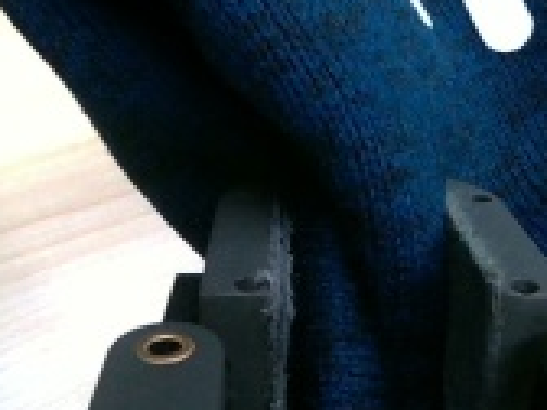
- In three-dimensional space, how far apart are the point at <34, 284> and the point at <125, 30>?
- Roughly 0.236 m.
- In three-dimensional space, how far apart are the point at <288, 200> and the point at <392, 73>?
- Roughly 0.023 m.
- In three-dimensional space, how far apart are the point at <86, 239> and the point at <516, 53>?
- Roughly 0.248 m.
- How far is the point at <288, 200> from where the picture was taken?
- Roughly 0.099 m.
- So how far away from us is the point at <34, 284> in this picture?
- Roughly 0.309 m.
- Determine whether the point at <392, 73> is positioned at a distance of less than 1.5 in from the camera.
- Nope.
